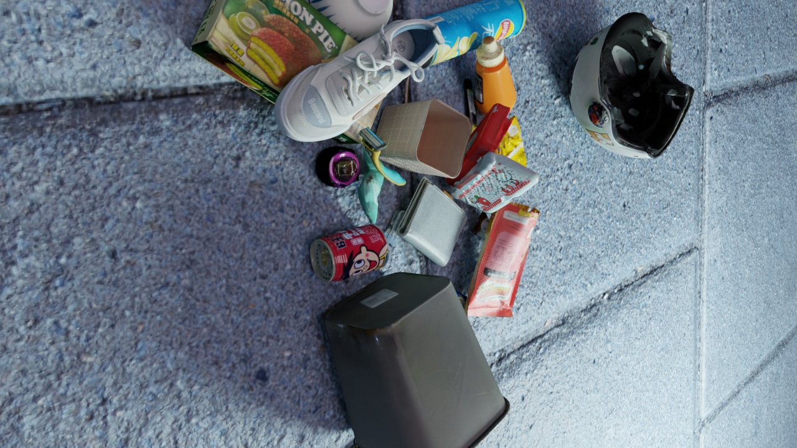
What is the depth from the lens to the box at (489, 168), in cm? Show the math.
Edge pixels: (508, 108), (463, 201)
True span parallel to the image plane: about 15.5 cm
Span in pixels = sqrt((508 - 463)^2 + (201 - 108)^2) = 103 px
Focal length: about 570 px
Depth = focal length * true span / span in pixels = 570 * 15.5 / 103 = 85.8 cm
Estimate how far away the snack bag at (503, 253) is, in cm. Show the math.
Edge pixels: (517, 202), (486, 316)
True span parallel to the image plane: about 20.1 cm
Span in pixels = sqrt((517 - 486)^2 + (316 - 202)^2) = 118 px
Depth = focal length * true span / span in pixels = 570 * 20.1 / 118 = 97.1 cm
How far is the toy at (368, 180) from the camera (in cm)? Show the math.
Edge pixels: (363, 146), (374, 223)
True span parallel to the image plane: about 11.0 cm
Span in pixels = sqrt((374 - 363)^2 + (223 - 146)^2) = 78 px
Depth = focal length * true span / span in pixels = 570 * 11.0 / 78 = 80.4 cm
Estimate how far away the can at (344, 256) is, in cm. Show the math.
Edge pixels: (310, 264), (387, 241)
True span parallel to the image plane: about 11.0 cm
Span in pixels = sqrt((387 - 310)^2 + (264 - 241)^2) = 80 px
Depth = focal length * true span / span in pixels = 570 * 11.0 / 80 = 78.4 cm
